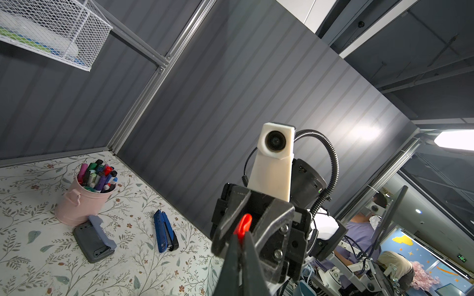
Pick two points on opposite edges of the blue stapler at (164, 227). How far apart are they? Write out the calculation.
Physical size ≈ 13.5 cm
Opposite edges: (162, 211), (168, 249)
Size in the image = √((168 − 162)² + (249 − 211)²) = 38 px
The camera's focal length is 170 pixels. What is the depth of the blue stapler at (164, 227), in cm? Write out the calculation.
Depth = focal length × physical size / size in the image = 170 × 13.5 / 38 = 60.4 cm
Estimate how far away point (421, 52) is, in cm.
231.5
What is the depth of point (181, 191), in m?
0.82
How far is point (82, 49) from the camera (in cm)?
34.3
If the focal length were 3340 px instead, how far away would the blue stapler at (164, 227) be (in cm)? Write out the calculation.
Depth = focal length × physical size / size in the image = 3340 × 13.5 / 38 = 1186.6 cm
